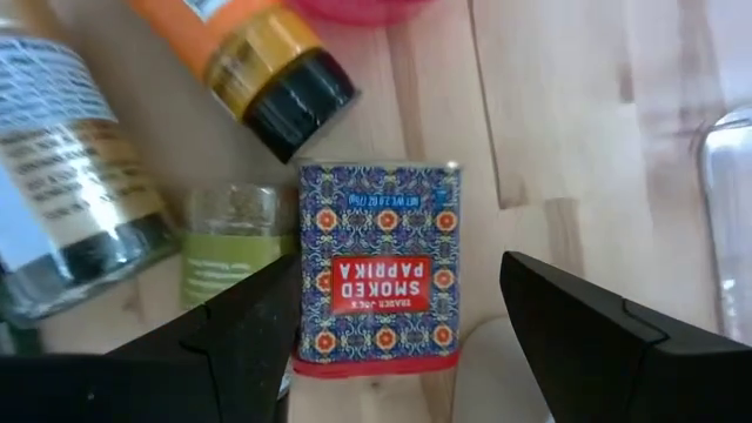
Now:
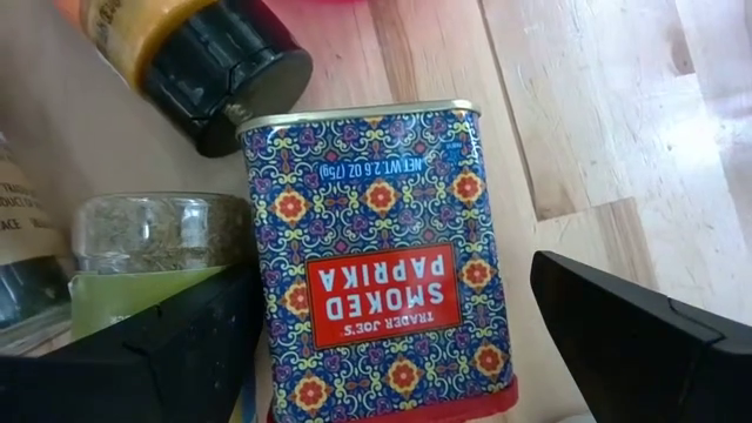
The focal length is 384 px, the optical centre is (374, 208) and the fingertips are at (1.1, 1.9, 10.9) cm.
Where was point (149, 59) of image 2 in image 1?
[254, 101]
